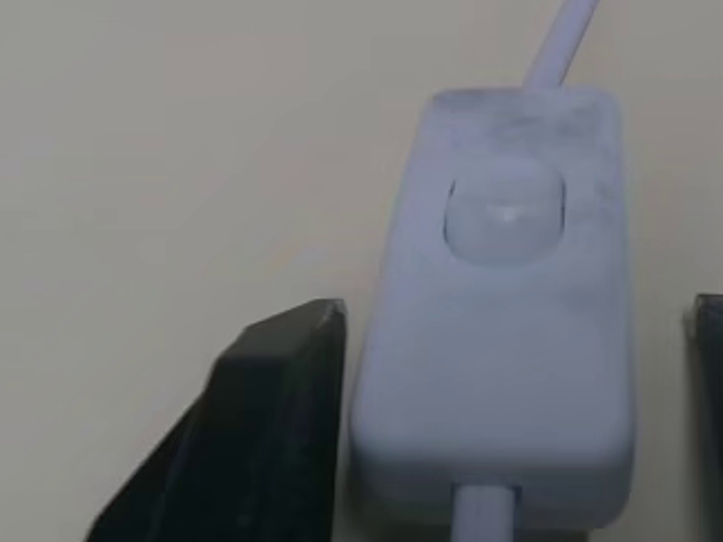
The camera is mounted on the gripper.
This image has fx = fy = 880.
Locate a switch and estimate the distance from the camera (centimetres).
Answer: (503, 308), 8.7 centimetres
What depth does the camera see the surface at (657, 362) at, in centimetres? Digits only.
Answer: 9.9
